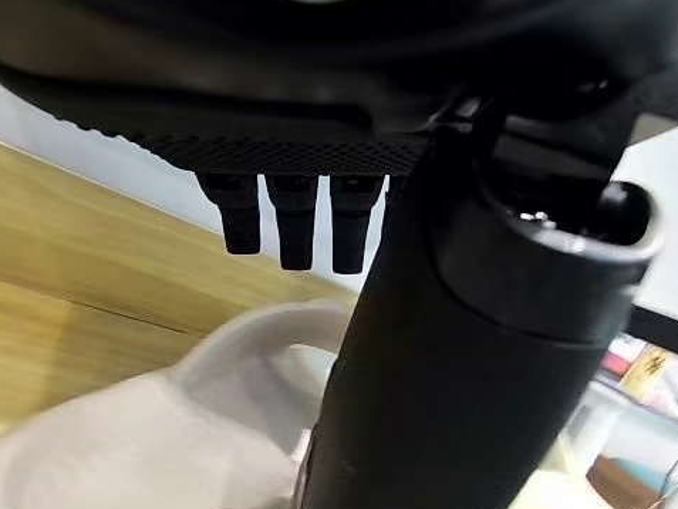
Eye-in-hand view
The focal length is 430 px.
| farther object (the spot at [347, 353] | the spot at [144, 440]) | the spot at [144, 440] |
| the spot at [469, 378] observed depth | 6.4 cm |
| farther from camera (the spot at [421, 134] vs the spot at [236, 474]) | the spot at [236, 474] |
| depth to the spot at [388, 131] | 6.3 cm |
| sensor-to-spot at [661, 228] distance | 5.8 cm |
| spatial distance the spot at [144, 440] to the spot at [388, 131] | 15.6 cm |
